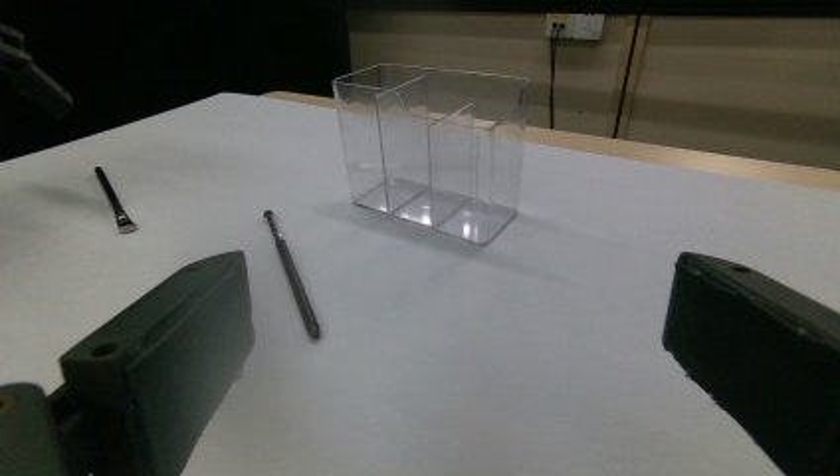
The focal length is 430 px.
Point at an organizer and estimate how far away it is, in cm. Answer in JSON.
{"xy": [432, 121], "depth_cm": 26.9}
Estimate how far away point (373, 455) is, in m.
0.179
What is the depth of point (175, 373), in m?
0.065
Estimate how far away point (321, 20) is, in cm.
129.0
